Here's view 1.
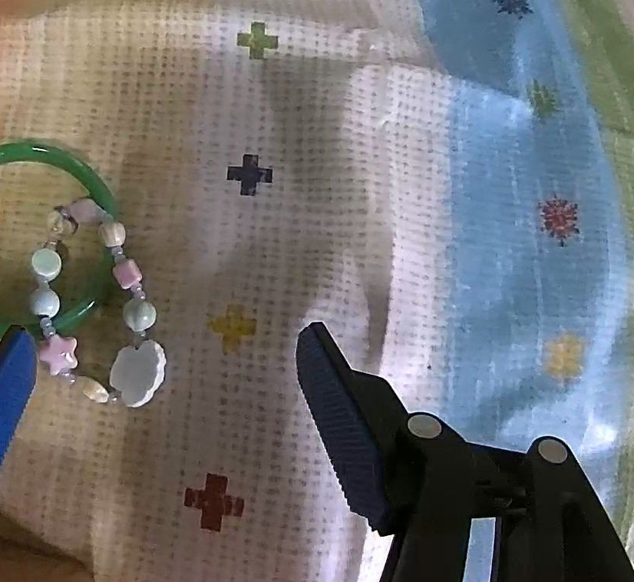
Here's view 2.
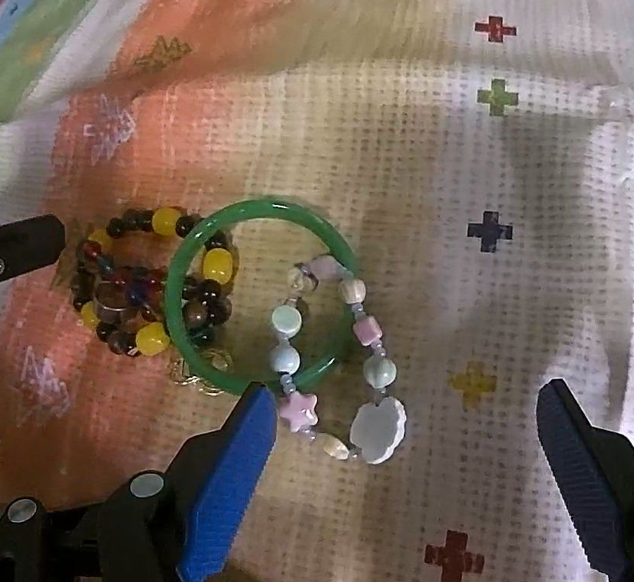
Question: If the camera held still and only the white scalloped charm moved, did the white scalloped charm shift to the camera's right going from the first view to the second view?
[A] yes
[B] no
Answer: [A]

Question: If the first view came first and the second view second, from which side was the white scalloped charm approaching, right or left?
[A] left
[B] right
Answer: [A]

